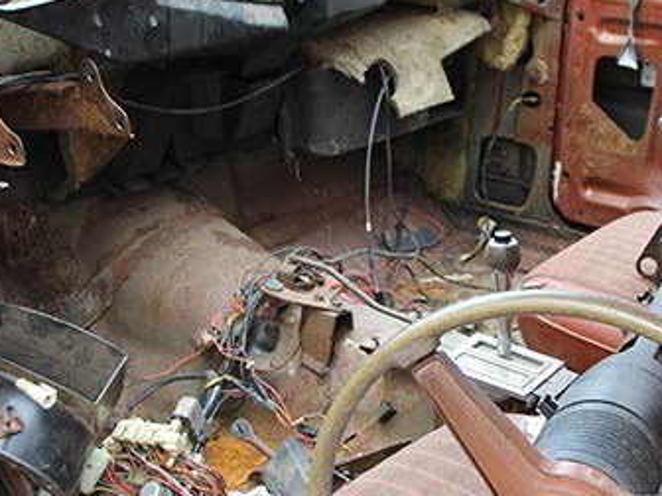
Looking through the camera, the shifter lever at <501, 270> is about 1.5 metres away.
